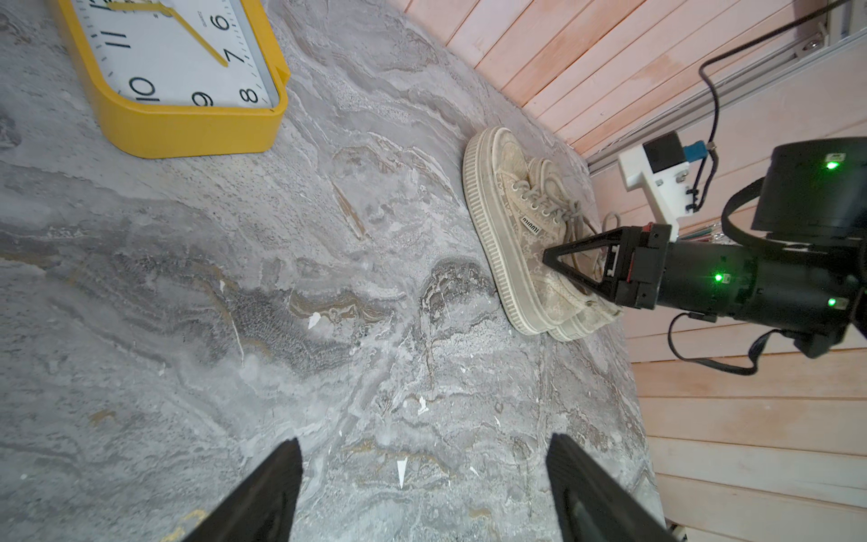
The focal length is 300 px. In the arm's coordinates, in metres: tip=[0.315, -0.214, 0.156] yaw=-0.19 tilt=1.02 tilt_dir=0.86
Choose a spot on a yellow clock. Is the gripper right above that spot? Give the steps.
Yellow clock: at (182, 68)
Where the gripper would land: (290, 424)
Gap right in the picture ~ -0.100 m
Gap up in the picture ~ 0.185 m
Picture right, in the arm's axes = (cos(yaw), sin(yaw)) = (cos(-0.19), sin(-0.19)) = (0.982, -0.189)
Picture up, in the arm's axes = (-sin(yaw), cos(yaw)) = (0.189, 0.982)
Move = gap right * picture right + gap up * picture up = -0.100 * (0.982, -0.189) + 0.185 * (0.189, 0.982) = (-0.063, 0.201) m
New position = tip + move = (0.315, -0.214) + (-0.063, 0.201) = (0.252, -0.013) m
Length of the move = sqrt((-0.063)**2 + 0.201**2) = 0.211 m
Lined up (within 0.02 m)? 0.211 >= 0.02, so no
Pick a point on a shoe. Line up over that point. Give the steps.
Shoe: at (519, 222)
Where the gripper would land: (290, 424)
Gap right in the picture ~ 0.215 m
Gap up in the picture ~ 0.195 m
Picture right, in the arm's axes = (cos(yaw), sin(yaw)) = (cos(-0.19), sin(-0.19)) = (0.982, -0.189)
Picture up, in the arm's axes = (-sin(yaw), cos(yaw)) = (0.189, 0.982)
Move = gap right * picture right + gap up * picture up = 0.215 * (0.982, -0.189) + 0.195 * (0.189, 0.982) = (0.248, 0.151) m
New position = tip + move = (0.315, -0.214) + (0.248, 0.151) = (0.563, -0.063) m
Length of the move = sqrt(0.248**2 + 0.151**2) = 0.290 m
Lined up before the move (within 0.02 m)? 0.290 >= 0.02, so no
